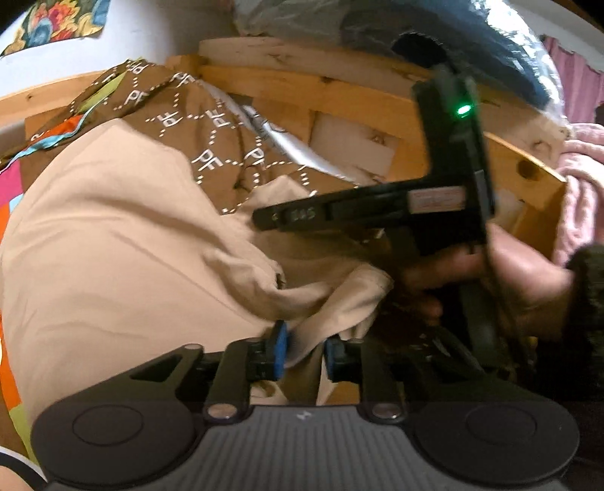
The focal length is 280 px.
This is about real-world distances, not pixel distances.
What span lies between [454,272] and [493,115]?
297 millimetres

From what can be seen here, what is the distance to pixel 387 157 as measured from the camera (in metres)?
0.382

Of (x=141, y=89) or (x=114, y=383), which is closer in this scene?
(x=114, y=383)

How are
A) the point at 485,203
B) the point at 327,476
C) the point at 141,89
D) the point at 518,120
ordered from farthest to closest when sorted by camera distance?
the point at 141,89
the point at 518,120
the point at 485,203
the point at 327,476

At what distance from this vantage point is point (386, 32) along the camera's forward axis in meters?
0.251

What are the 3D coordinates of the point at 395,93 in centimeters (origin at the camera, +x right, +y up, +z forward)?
(12.6, 23.9, 32.7)

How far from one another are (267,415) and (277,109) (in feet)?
1.518

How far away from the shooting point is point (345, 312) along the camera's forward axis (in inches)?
5.32

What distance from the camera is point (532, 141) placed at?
261 mm

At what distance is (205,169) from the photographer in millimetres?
317

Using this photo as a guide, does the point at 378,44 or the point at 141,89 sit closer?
the point at 378,44

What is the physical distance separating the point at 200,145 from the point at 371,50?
26.5cm

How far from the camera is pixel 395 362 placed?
0.289ft

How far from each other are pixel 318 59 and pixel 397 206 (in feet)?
1.222

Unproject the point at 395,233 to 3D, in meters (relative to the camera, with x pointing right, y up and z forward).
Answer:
(0.055, 0.018, 0.167)

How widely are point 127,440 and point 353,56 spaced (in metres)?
0.465

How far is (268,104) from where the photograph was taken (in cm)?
42.1

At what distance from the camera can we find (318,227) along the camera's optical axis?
0.533 ft

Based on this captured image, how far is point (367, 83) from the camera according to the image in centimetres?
34.1

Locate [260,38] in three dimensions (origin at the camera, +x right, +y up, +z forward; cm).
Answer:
(-8.5, 42.3, 39.9)

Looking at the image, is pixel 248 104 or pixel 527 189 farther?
pixel 248 104

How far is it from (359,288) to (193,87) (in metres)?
0.387

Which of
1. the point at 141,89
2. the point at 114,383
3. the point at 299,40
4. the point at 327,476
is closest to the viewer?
the point at 327,476
